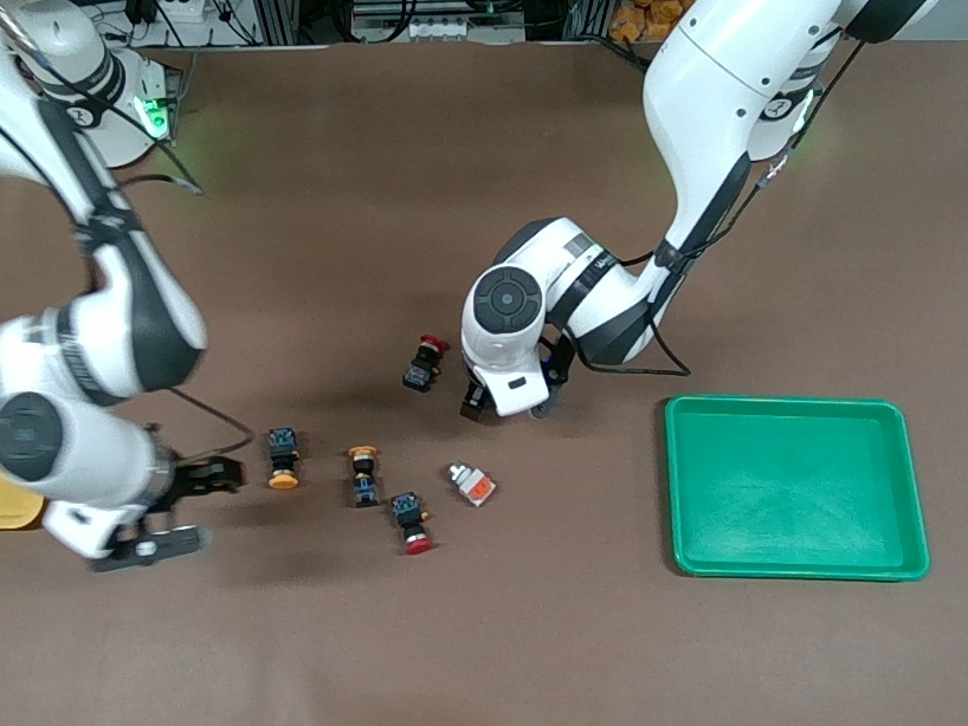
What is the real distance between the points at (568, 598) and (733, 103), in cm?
63.8
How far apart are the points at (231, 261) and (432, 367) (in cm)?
37.4
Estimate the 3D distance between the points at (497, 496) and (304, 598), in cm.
29.7
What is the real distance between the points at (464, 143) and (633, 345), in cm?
61.5
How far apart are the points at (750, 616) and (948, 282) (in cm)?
62.5
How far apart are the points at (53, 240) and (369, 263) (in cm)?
50.9
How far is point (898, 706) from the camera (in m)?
0.978
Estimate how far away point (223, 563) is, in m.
1.055
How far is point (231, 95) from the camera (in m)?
1.327
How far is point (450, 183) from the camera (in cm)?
124.9
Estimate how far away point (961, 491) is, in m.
1.072
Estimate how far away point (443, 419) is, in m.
1.120
